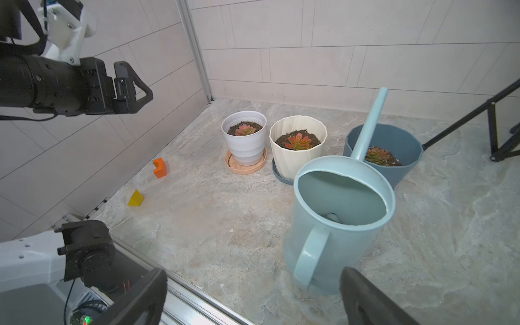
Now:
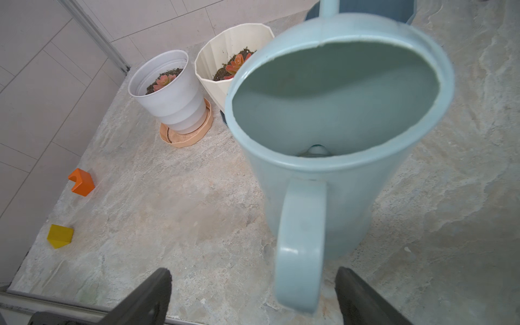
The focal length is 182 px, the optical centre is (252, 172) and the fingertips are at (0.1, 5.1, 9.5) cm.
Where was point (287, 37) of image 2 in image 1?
[331, 162]
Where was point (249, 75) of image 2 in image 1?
[311, 172]
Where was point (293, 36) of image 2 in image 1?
[334, 163]
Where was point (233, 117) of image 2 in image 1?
[298, 187]
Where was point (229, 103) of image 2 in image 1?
[297, 179]
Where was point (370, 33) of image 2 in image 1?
[365, 181]
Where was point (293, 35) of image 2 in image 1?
[334, 162]
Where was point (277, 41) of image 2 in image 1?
[327, 160]
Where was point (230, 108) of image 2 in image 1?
[297, 182]
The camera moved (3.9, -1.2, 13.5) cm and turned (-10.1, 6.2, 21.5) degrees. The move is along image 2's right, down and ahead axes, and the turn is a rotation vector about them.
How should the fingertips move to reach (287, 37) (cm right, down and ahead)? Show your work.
Match in image 1: (331, 162)
Lens distortion: small, but non-square pixels can throw off triangulation
Estimated depth ≈ 10.3 cm
Right of the camera ≈ 2.0 cm
Down from the camera ≈ -7.1 cm
From the fingertips = (right, down, depth) − fingertips = (2.0, -7.1, 10.3) − (0.1, 5.1, 9.5) = (1.9, -12.2, 0.8) cm
Between the fingers? no
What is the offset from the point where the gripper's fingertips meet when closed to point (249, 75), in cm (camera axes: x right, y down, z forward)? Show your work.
Match in image 1: (311, 172)
Lens distortion: small, but non-square pixels can throw off triangulation
Estimated depth ≈ 11.1 cm
Right of the camera ≈ -0.1 cm
Down from the camera ≈ -5.5 cm
From the fingertips = (right, down, depth) − fingertips = (-0.1, -5.5, 11.1) − (0.1, 5.1, 9.5) = (-0.2, -10.6, 1.6) cm
Between the fingers? no
